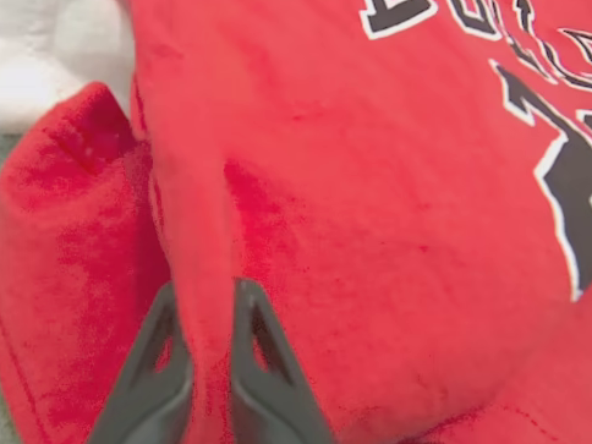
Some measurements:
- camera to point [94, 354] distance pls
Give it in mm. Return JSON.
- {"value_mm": 103}
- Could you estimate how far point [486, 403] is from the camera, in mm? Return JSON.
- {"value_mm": 124}
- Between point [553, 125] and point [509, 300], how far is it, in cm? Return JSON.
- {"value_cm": 7.1}
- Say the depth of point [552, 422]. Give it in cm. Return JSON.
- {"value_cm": 12.8}
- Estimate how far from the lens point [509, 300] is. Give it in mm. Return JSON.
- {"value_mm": 126}
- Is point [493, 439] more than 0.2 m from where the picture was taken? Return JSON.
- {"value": false}
